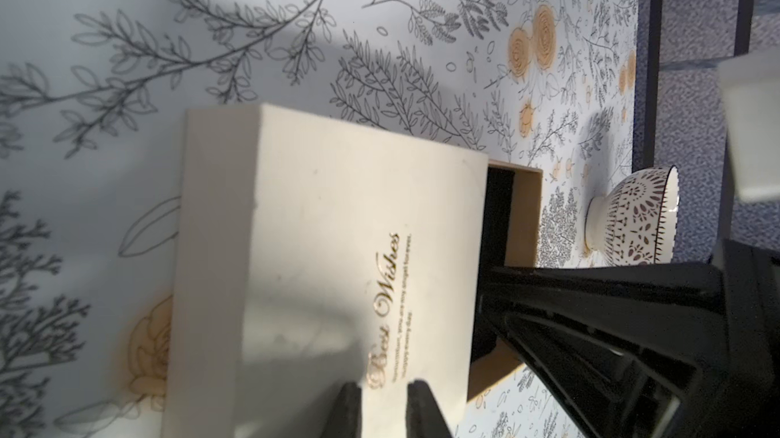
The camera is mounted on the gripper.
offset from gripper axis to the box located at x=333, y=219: Left by 1 centimetre and up by 4 centimetres.
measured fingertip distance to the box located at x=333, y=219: 4 centimetres.
